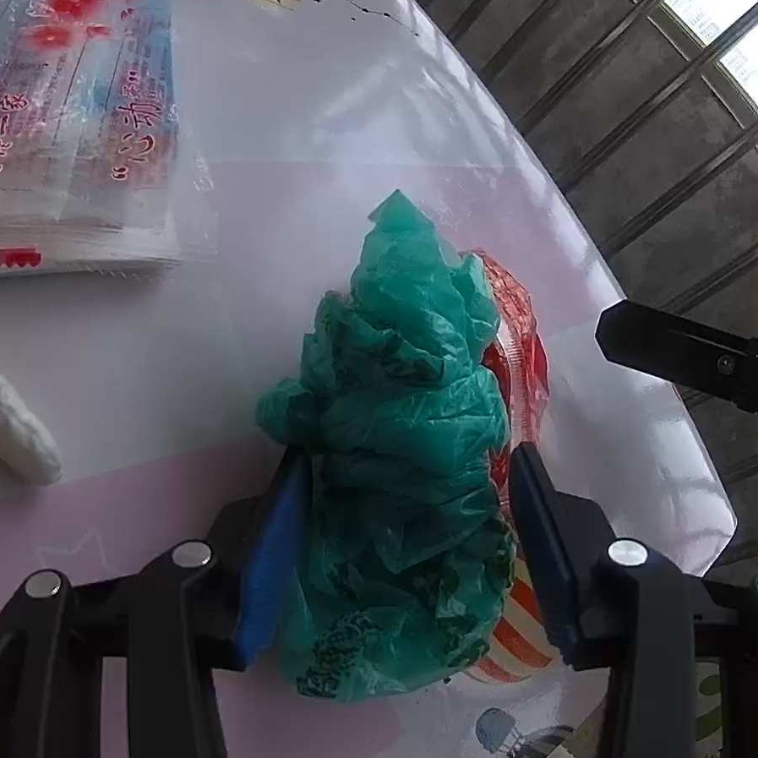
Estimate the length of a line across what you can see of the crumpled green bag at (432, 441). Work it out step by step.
Physical size ≈ 4.7 cm
Opposite edges: (305, 452), (509, 435)
Size in the image = √((509 − 305)² + (452 − 435)²) = 205 px
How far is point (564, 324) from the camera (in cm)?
24.7
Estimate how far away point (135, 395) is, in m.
0.127
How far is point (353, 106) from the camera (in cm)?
24.0
